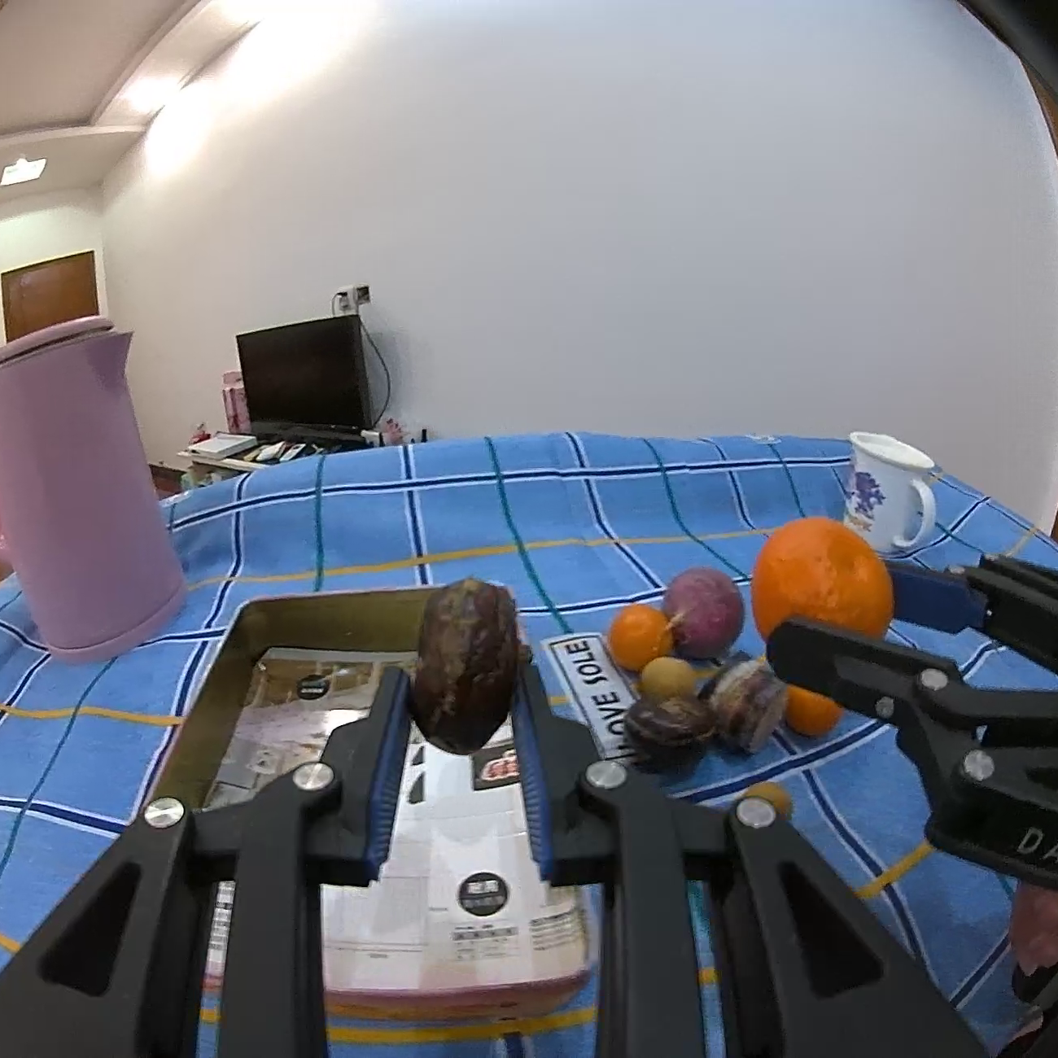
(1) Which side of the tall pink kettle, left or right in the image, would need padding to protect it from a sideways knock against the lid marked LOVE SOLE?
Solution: Right.
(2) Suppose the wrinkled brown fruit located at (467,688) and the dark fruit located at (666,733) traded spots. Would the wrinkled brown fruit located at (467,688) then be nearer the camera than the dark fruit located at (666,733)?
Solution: No.
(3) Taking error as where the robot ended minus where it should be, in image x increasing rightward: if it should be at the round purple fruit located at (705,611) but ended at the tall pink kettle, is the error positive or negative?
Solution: Negative.
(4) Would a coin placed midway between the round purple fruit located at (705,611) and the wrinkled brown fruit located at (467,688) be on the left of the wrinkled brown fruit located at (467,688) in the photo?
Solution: No.
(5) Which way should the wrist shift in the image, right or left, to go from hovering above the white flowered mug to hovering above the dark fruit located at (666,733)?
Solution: Left.
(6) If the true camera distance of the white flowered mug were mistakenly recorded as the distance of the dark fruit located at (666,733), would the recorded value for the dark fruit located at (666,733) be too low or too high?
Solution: Too high.
